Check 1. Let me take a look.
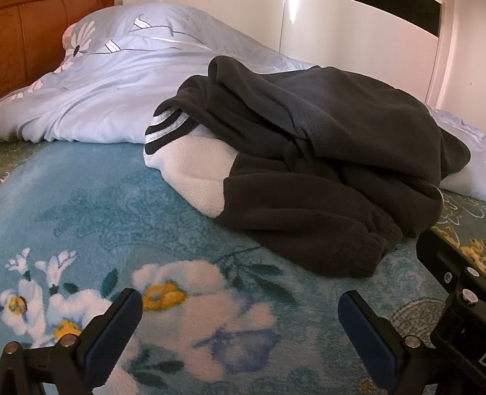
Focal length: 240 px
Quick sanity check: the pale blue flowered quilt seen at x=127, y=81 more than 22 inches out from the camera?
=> no
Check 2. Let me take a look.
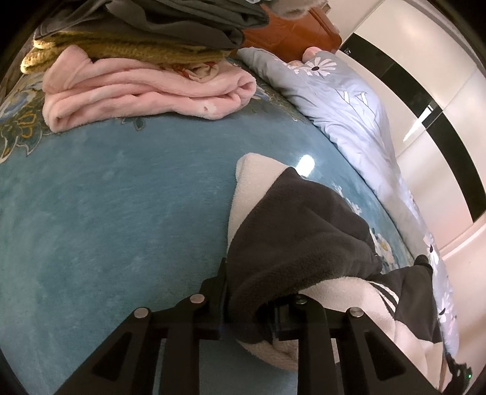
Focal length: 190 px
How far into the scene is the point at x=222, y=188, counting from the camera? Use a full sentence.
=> The estimated depth of the point at x=222, y=188 from the camera is 6.6 inches.
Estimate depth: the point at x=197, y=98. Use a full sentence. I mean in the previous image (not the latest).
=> The camera sees the point at x=197, y=98 at a depth of 9.1 inches.
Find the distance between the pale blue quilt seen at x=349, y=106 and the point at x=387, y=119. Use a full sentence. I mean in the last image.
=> The distance of the pale blue quilt seen at x=349, y=106 from the point at x=387, y=119 is about 13.3 inches.
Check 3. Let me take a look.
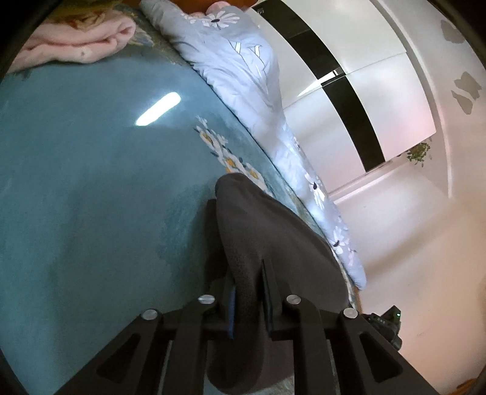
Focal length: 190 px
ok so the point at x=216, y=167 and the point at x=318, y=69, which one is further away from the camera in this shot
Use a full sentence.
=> Looking at the point at x=216, y=167 and the point at x=318, y=69, the one further back is the point at x=318, y=69.
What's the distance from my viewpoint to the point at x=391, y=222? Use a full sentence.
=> The point at x=391, y=222 lies at roughly 80.8 inches from the camera.
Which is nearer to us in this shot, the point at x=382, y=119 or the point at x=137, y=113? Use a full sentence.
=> Out of the point at x=382, y=119 and the point at x=137, y=113, closest to the camera is the point at x=137, y=113.
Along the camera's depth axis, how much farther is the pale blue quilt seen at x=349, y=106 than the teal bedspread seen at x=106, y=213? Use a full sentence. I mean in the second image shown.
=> Measured from the camera, the pale blue quilt seen at x=349, y=106 sits behind the teal bedspread seen at x=106, y=213 by 20.1 inches.
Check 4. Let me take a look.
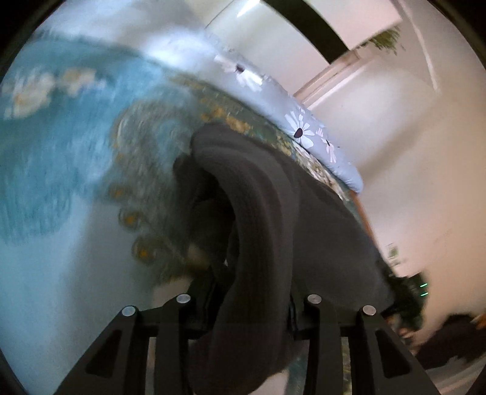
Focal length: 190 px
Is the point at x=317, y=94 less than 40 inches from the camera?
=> no
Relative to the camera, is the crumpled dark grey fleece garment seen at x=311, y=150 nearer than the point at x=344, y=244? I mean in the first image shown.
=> no
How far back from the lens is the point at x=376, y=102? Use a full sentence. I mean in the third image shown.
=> The camera sees the point at x=376, y=102 at a depth of 48.8 inches.
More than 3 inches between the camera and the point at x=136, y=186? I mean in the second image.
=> yes
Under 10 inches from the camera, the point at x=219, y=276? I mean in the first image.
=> yes
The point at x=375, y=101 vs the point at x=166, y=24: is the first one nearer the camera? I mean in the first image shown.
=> yes
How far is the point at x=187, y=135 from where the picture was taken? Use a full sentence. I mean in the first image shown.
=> The point at x=187, y=135 lies at roughly 8.9 inches from the camera.
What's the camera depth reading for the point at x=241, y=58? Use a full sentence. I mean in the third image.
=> The point at x=241, y=58 has a depth from the camera of 25.7 inches.
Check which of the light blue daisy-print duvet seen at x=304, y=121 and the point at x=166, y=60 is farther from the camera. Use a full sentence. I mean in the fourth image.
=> Between the light blue daisy-print duvet seen at x=304, y=121 and the point at x=166, y=60, the greater distance from the camera belongs to the light blue daisy-print duvet seen at x=304, y=121.
